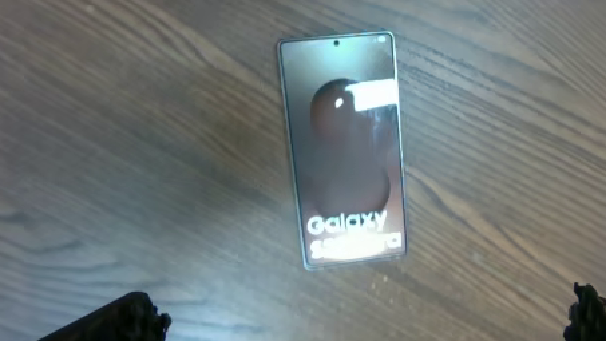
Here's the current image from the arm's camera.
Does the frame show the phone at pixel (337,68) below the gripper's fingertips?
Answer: No.
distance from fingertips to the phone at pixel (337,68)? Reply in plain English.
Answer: The fingertips are 8.7 in from the phone.
